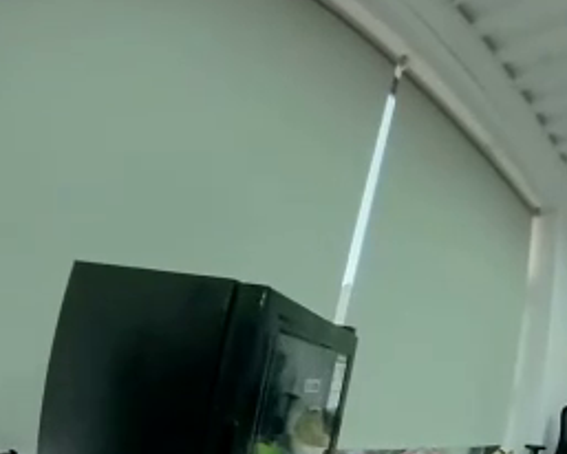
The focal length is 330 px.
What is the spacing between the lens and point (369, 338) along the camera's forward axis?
134.1cm

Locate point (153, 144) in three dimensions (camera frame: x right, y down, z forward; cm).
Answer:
(-41.6, -27.2, 110.3)

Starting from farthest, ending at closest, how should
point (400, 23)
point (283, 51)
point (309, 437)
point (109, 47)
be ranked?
point (400, 23)
point (283, 51)
point (109, 47)
point (309, 437)

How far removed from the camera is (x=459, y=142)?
76.62 inches

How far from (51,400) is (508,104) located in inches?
101.59

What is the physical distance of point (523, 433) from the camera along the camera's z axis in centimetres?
164.5

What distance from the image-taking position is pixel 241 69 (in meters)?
1.30

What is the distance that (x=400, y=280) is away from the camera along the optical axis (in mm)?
1487

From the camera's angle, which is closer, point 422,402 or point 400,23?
point 422,402

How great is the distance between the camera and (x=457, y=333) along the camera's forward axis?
1638 millimetres

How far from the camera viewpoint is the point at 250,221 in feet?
3.94

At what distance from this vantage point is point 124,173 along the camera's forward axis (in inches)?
41.12

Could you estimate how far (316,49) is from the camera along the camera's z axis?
1504mm

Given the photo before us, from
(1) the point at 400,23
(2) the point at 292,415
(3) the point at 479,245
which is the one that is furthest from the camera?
(3) the point at 479,245

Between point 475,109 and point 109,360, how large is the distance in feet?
7.37

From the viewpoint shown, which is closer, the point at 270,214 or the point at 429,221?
the point at 270,214

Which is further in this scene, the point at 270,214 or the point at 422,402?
the point at 422,402

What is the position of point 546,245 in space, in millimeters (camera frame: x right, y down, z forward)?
(2110, 42, 2223)

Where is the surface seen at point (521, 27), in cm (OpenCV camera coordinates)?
(124.4, -123.0, 155.1)

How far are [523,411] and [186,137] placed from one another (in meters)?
2.62

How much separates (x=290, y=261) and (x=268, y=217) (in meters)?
0.18

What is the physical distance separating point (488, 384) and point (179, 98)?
227.3cm

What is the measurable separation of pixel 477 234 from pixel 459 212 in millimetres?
224
